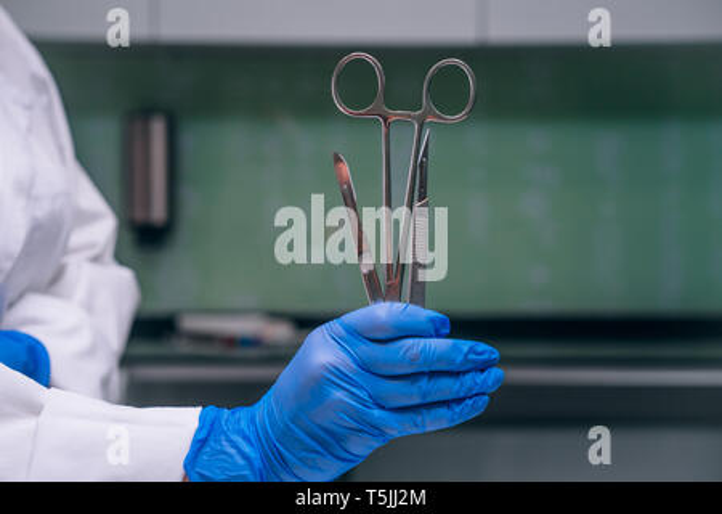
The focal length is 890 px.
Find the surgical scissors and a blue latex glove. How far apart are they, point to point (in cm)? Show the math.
Surgical scissors: at (414, 151), depth ~ 49.6 cm
Blue latex glove: at (348, 397), depth ~ 50.3 cm
Gap across the image ~ 14.3 cm
Depth gap = 50.3 - 49.6 = 0.7 cm
Distance = sqrt(gap across the image**2 + depth gap**2) = sqrt(14.3**2 + 0.7**2) = 14.3 cm
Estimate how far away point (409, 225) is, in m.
0.49
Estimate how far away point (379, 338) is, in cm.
50.0
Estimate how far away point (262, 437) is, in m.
0.54
